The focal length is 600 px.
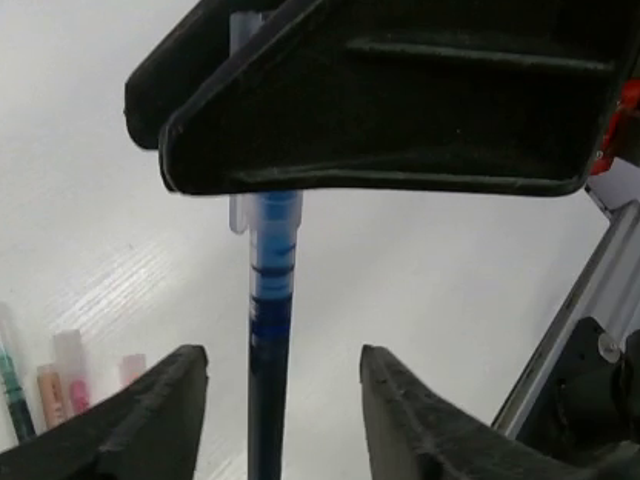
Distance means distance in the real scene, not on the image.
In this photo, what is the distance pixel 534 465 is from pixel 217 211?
37.3cm

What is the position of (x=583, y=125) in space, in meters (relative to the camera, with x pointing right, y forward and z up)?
(0.051, 0.119, 0.022)

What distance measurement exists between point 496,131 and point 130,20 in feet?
1.319

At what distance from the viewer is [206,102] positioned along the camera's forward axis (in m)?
0.097

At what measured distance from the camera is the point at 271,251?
0.123 metres

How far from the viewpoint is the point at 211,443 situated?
36.3cm

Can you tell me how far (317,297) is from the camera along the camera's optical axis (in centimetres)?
44.3

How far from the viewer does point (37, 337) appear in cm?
33.7

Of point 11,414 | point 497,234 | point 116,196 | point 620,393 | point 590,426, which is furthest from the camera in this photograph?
point 497,234

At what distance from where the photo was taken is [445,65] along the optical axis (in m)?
0.111

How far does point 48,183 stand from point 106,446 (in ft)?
1.088

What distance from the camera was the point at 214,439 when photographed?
0.364 meters

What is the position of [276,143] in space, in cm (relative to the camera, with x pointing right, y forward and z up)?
(-0.8, 10.4, 1.6)

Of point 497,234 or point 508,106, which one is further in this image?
point 497,234

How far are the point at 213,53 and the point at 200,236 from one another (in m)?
0.309

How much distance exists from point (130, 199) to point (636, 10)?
0.342 metres

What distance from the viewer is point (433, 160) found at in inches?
4.68

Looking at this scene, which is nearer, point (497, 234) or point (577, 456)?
point (577, 456)

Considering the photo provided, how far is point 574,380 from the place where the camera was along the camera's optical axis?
50.9 centimetres

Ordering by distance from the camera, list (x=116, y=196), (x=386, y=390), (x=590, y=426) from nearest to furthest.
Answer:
(x=386, y=390), (x=116, y=196), (x=590, y=426)

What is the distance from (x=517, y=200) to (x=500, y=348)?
0.165 meters

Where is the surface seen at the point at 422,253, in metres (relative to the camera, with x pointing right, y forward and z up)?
(0.086, 0.513, -0.012)

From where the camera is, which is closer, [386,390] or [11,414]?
[386,390]
